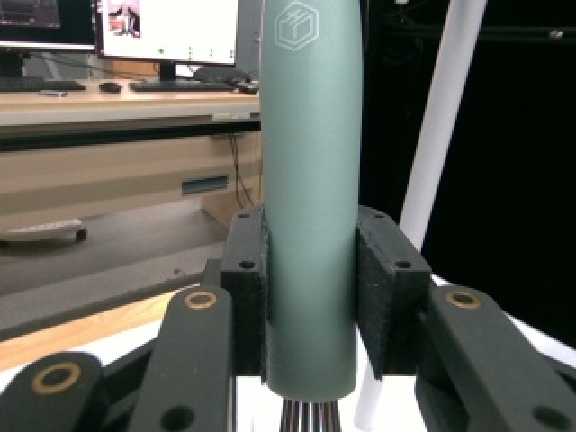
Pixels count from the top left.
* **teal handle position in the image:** (312, 200)
